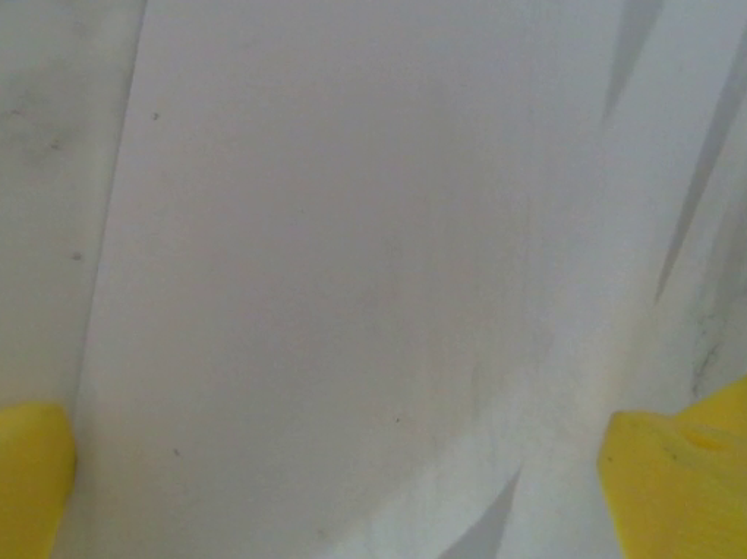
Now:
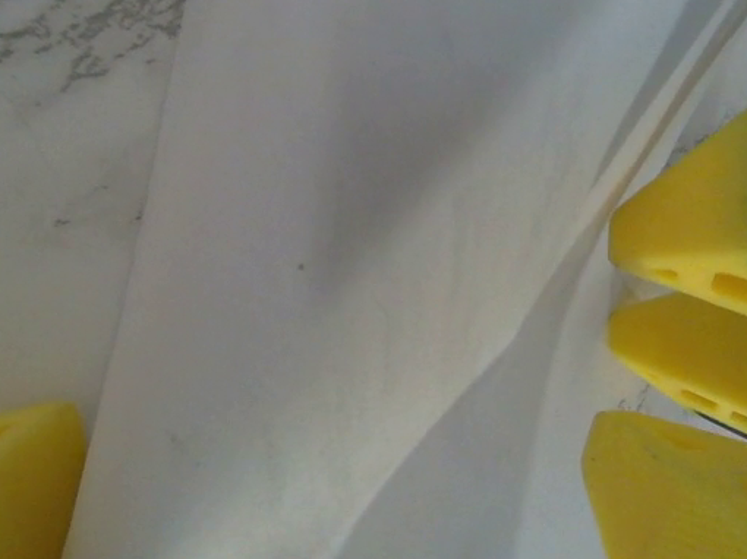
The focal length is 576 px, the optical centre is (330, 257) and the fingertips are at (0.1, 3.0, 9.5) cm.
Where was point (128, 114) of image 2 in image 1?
[41, 35]
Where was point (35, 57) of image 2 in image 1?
out of view
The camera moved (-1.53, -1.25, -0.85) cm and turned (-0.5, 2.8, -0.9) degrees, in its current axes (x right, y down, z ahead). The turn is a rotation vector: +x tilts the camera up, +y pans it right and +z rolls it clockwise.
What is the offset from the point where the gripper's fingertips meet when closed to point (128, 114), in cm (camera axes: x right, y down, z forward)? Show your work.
Same point in image 1: (41, 35)
Lens distortion: small
With the camera's turn undone = (41, 35) rotated by (0.5, -2.8, 0.9) degrees = (7, 18)
Parallax in x = 7 - 128 = -121 px
Pixels from centre = 7 - 330 = -323 px
Depth = (focal length × move right - pixels from centre × move ahead) / parallax = (576 × (-1.53) - (-323) × (-0.85)) / (-121) = (-881.28 - 274.55) / (-121) = -1155.83 / (-121) = 9.6 cm
Right of the camera = (x - centre x) × depth / focal length = (128 - 330) × 9.6 / 576 = -3.4 cm
Down from the camera = (y - centre y) × depth / focal length = (114 - 257) × 9.6 / 576 = -2.4 cm
From the fingertips = (right, down, depth) - fingertips = (-3.4, -2.4, 9.6) - (0.1, 3.0, 9.5) = (-3.5, -5.4, 0.1) cm
Between the fingers? no
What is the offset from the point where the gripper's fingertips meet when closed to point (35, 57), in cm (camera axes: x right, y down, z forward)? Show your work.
Same point in image 1: out of view, so can't triangulate
Estimated depth ≈ 8.7 cm
Right of the camera = (x - centre x) × depth / focal length = (35 - 330) × 8.7 / 576 = -4.5 cm
Down from the camera = (y - centre y) × depth / focal length = (57 - 257) × 8.7 / 576 = -3.0 cm
From the fingertips = (right, down, depth) - fingertips = (-4.5, -3.0, 8.7) - (0.1, 3.0, 9.5) = (-4.6, -6.0, -0.8) cm
Between the fingers? no
